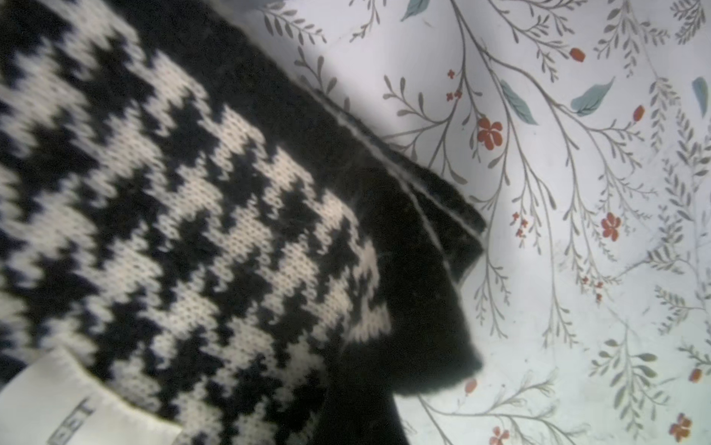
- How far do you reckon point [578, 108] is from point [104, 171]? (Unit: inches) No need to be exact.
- I get 9 inches.
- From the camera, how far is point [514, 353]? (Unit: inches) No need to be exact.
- 5 inches, roughly.
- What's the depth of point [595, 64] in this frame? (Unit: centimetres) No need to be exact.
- The depth is 14 centimetres.
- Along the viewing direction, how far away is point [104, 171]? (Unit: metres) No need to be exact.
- It's about 0.08 metres away.
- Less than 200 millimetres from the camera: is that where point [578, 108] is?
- Yes
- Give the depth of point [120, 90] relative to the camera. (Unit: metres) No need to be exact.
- Maybe 0.09 metres.
